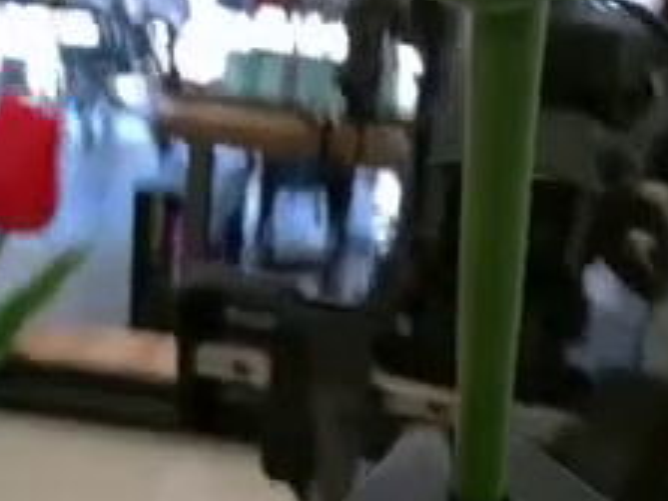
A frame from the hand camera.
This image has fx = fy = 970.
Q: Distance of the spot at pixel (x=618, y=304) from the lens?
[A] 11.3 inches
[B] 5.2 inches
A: A
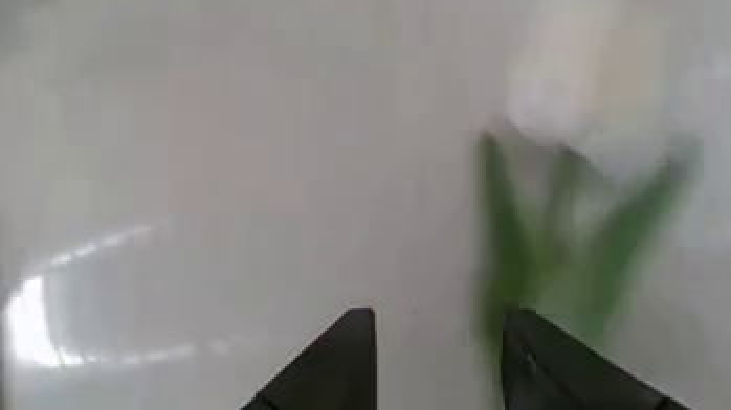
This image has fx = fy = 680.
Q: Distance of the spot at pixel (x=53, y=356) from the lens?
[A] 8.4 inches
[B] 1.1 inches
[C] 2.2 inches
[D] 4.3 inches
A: A
